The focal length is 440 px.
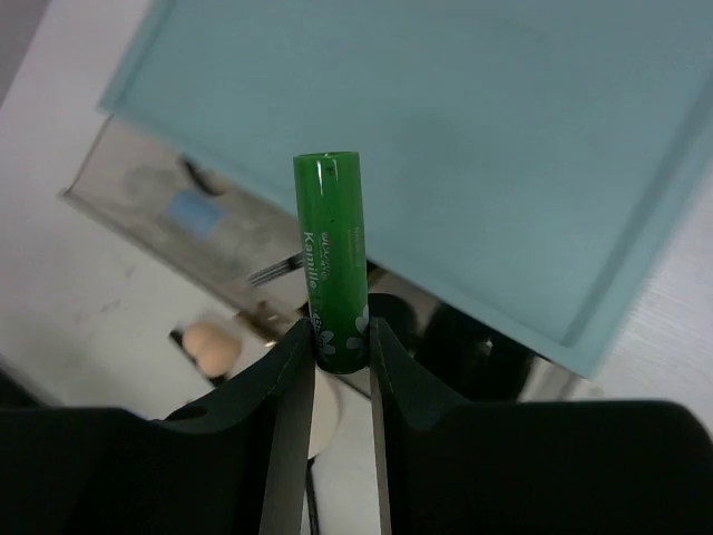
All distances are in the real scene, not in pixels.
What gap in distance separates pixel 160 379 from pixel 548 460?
1.525 ft

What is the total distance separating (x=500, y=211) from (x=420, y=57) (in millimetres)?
93

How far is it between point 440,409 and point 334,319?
5.8 cm

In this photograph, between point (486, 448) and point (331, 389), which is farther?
point (331, 389)

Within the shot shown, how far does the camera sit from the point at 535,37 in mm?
215

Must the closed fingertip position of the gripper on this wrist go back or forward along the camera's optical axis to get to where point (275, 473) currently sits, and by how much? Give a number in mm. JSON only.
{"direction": "back", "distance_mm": 73}

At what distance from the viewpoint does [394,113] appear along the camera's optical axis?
0.23 m

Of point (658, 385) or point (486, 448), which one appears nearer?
point (486, 448)

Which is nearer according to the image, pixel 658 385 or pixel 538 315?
pixel 538 315

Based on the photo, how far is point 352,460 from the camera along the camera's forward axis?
1.237 feet

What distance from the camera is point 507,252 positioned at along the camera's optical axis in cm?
20.8

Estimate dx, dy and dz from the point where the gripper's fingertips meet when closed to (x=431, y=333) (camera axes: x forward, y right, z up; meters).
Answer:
(0.114, 0.049, -0.018)

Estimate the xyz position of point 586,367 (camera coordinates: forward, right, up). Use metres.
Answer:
(0.191, 0.100, -0.042)

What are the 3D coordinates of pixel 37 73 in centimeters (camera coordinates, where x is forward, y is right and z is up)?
(52.7, -38.9, 23.9)

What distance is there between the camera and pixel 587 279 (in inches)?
7.78

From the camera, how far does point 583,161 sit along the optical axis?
0.667ft

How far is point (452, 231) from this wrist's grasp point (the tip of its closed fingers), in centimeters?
9.3

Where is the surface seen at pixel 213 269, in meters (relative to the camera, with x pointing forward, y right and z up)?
(0.318, -0.105, 0.001)

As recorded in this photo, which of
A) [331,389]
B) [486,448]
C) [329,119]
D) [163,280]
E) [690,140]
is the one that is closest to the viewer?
[486,448]

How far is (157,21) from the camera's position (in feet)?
0.91

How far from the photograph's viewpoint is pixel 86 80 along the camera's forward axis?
504 millimetres

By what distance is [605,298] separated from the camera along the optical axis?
0.19 metres

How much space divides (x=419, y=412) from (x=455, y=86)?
196 mm

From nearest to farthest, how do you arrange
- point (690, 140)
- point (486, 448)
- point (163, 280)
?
point (486, 448), point (690, 140), point (163, 280)

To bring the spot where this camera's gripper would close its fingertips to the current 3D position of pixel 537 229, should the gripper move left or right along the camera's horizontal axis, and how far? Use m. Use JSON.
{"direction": "right", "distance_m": 0.089}

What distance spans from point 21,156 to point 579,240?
1.992 ft

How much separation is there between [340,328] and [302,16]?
0.21 metres
